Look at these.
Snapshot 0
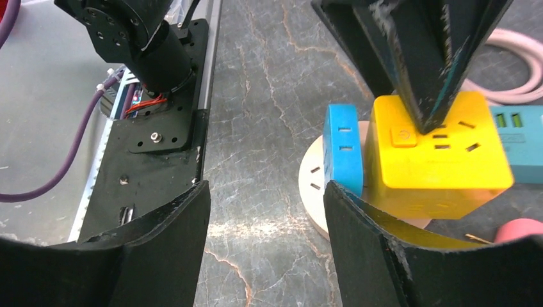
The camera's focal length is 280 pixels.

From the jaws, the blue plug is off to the right as seen in the photo.
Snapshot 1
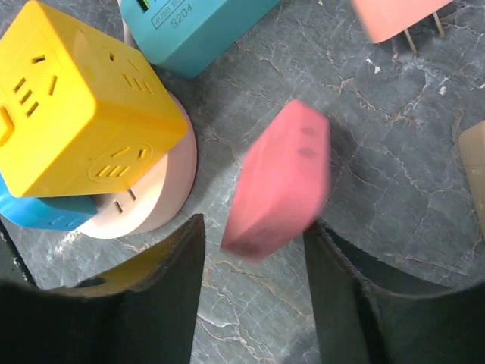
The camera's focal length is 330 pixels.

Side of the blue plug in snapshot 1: left.
